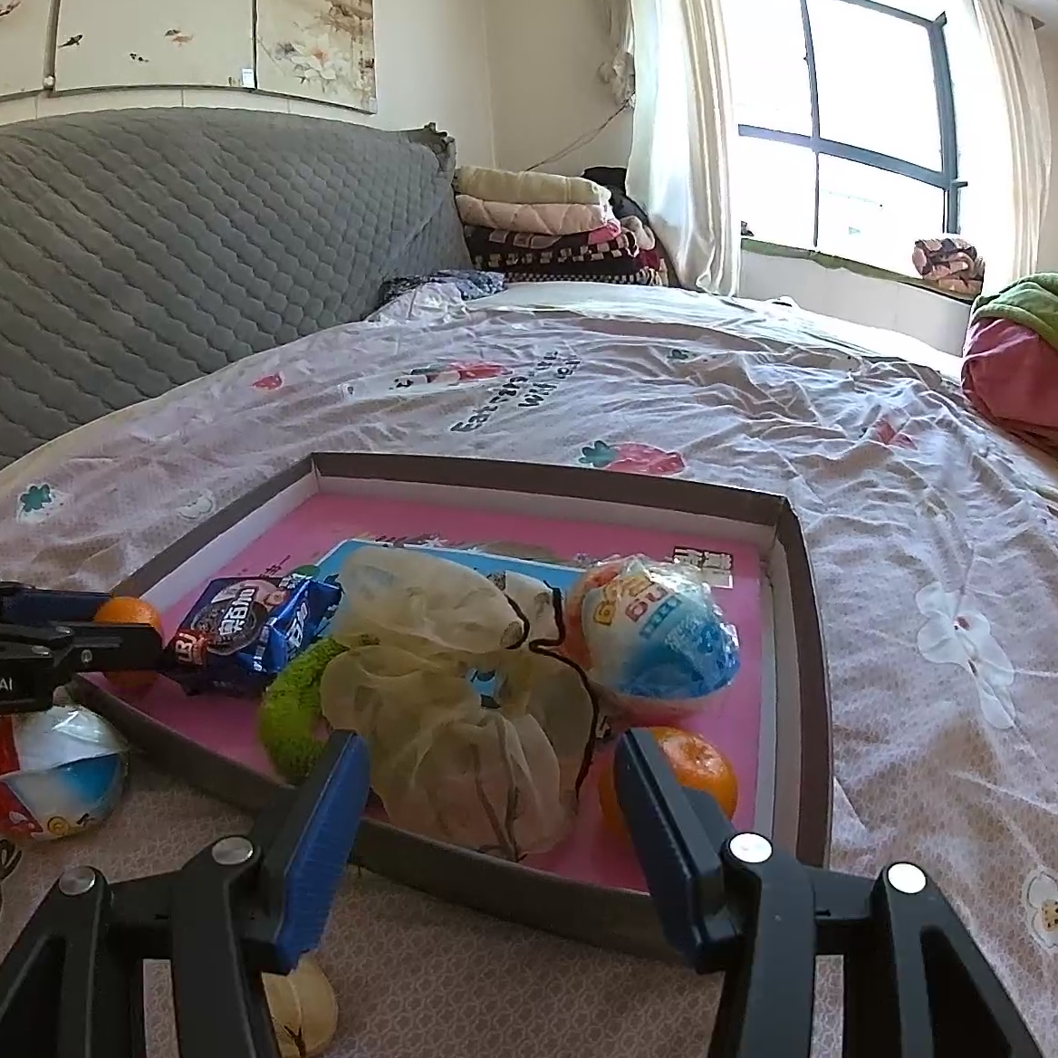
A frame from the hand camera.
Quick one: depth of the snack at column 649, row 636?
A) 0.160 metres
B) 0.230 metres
A)
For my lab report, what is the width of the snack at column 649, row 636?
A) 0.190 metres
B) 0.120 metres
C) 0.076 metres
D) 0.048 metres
D)
